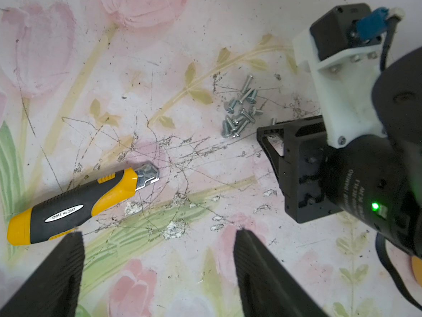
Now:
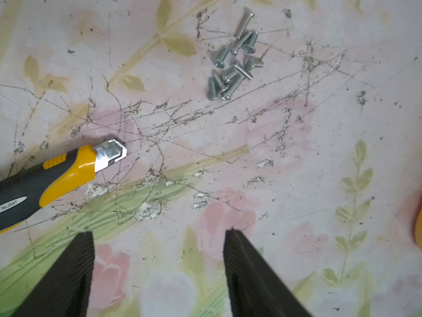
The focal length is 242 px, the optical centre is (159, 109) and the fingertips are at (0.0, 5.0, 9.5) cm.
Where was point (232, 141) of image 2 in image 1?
[242, 171]
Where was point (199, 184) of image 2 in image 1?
[217, 208]
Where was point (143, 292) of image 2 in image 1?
[167, 313]
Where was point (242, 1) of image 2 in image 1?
[244, 68]
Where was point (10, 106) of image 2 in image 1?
[76, 135]
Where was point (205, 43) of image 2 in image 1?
[219, 95]
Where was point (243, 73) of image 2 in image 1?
[248, 118]
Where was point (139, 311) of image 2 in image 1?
out of view
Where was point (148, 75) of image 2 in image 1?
[178, 117]
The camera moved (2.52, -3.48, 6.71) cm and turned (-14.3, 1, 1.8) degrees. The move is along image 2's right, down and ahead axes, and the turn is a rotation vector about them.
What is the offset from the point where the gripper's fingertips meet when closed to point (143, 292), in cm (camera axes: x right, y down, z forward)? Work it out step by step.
Match in image 1: (167, 313)
Lens distortion: small
Without the rotation = (167, 313) rotated by (14.3, -1, -1.8) degrees = (166, 226)
Disparity in y = 226 − 292 = -66 px
Pixels from centre = 226 − 109 = 117 px
Depth = (focal length × move down − pixels from centre × move ahead) / disparity = (242 × (-3.48) − 117 × 6.71) / (-66) = (-842.16 − 785.07) / (-66) = -1627.23 / (-66) = 24.7 cm
Right of the camera ≈ -1.6 cm
Down from the camera ≈ 17.5 cm
Offset = (right, down, depth) − fingertips = (-1.6, 17.5, 24.7) − (0.0, 5.0, 9.5) = (-1.6, 12.5, 15.2) cm
Between the fingers? no
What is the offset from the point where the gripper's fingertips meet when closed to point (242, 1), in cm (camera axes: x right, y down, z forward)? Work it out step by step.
Match in image 1: (244, 68)
Lens distortion: small
Without the rotation = (244, 68) rotated by (14.3, -1, -1.8) degrees = (243, -1)
Disparity in y = -1 − 1 = -2 px, too small to triangulate
Depth by eye ≈ 20.4 cm
Right of the camera ≈ 7.0 cm
Down from the camera ≈ -8.5 cm
Offset = (right, down, depth) − fingertips = (7.0, -8.5, 20.4) − (0.0, 5.0, 9.5) = (7.0, -13.5, 10.9) cm
Between the fingers? no
